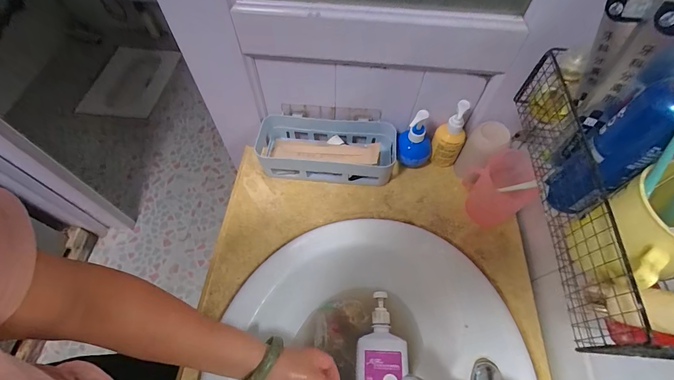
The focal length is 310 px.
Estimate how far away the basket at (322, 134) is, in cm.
58.9
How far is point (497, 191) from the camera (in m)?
0.48
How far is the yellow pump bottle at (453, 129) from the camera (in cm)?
55.6
